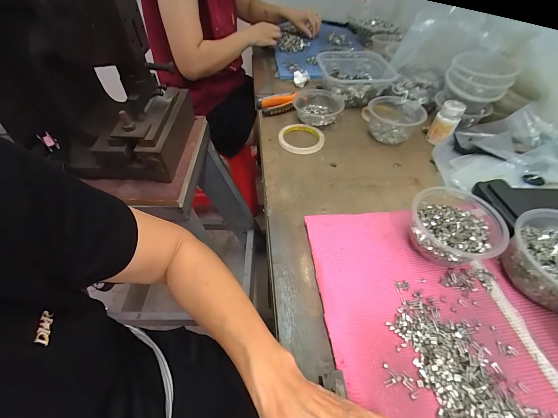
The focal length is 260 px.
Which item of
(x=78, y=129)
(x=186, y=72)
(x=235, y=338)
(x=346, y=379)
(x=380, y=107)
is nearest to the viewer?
(x=235, y=338)

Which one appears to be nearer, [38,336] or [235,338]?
[38,336]

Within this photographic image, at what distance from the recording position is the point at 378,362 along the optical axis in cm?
29.3

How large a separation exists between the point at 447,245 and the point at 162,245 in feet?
1.17

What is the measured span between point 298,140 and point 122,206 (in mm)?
386

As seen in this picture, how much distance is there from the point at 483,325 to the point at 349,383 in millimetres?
181

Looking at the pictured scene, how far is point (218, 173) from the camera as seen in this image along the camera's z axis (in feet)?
2.60

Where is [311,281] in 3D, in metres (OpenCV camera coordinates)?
(0.044, 0.101, 0.365)

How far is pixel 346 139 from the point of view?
591 mm

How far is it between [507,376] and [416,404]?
0.11 meters

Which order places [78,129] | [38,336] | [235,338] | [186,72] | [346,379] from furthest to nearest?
[186,72]
[78,129]
[346,379]
[235,338]
[38,336]

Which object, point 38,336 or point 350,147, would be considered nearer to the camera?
point 38,336

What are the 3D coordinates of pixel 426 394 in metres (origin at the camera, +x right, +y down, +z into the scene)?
(0.152, 0.191, 0.273)

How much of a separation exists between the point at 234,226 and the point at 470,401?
909 mm

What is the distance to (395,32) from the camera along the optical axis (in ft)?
3.07

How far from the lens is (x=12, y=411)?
0.546 ft

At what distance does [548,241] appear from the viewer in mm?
336

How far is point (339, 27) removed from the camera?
1.07m

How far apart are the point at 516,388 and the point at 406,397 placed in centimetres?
11.9

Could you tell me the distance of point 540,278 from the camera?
0.31 metres

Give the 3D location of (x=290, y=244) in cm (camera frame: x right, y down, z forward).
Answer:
(1.7, 5.5, 40.4)

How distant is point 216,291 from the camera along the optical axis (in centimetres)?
28.9
